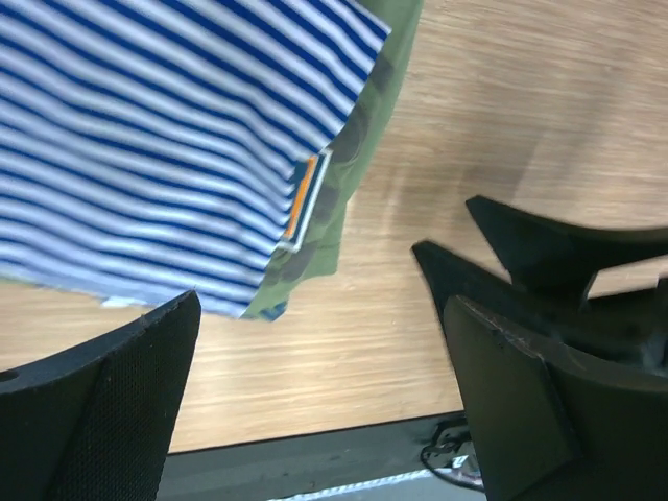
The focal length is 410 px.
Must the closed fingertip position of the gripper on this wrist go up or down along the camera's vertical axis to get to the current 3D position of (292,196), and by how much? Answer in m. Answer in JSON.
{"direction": "up", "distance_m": 0.048}

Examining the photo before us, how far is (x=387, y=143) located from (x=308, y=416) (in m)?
0.275

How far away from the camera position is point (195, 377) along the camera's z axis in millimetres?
330

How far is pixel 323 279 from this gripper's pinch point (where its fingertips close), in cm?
16.2

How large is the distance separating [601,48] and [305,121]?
22.0cm

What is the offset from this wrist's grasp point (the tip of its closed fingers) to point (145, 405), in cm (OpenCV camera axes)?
(-4.5, 2.0, -4.6)

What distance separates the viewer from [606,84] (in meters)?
0.285

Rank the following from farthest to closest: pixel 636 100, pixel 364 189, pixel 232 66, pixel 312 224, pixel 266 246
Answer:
pixel 636 100 > pixel 364 189 > pixel 312 224 > pixel 266 246 > pixel 232 66

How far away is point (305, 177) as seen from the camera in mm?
224

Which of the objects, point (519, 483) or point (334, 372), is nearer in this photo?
point (519, 483)

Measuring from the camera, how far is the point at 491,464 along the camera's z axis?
10.9 cm

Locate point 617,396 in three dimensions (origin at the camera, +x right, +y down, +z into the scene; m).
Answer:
(0.043, 0.022, 0.062)

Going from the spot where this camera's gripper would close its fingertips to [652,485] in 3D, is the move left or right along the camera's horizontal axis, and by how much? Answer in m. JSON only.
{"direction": "right", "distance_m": 0.050}

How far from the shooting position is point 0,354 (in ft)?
0.887

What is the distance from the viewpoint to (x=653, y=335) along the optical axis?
17.0cm

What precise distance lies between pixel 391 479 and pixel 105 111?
1.712 ft

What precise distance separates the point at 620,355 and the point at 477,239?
173 mm

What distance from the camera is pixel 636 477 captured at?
0.063 metres

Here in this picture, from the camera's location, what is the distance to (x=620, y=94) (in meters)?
0.293

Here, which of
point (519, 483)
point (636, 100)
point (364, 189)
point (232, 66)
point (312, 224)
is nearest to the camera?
point (519, 483)

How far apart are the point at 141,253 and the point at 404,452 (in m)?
0.419

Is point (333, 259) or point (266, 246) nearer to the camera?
point (266, 246)

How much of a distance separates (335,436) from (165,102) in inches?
14.48

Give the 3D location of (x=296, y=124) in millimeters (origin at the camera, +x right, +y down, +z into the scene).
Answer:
(-18, -59, 189)

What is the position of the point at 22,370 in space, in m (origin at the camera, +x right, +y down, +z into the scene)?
(-0.062, 0.023, 0.081)

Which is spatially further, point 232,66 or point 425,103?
point 425,103

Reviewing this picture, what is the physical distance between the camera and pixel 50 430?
68 mm
